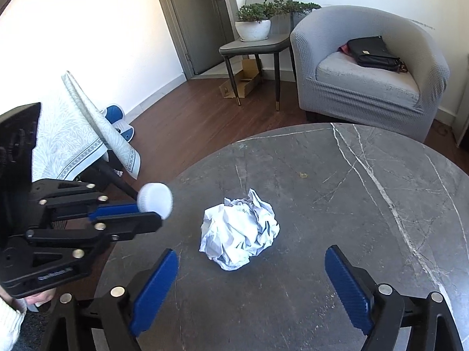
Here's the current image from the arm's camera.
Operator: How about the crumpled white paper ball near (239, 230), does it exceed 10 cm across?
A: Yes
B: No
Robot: B
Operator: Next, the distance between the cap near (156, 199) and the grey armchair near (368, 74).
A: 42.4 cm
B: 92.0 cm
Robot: B
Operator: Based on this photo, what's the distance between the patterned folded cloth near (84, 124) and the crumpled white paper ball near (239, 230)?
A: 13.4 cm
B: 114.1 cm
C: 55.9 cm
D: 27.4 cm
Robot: C
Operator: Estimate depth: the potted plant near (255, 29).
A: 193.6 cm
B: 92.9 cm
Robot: B
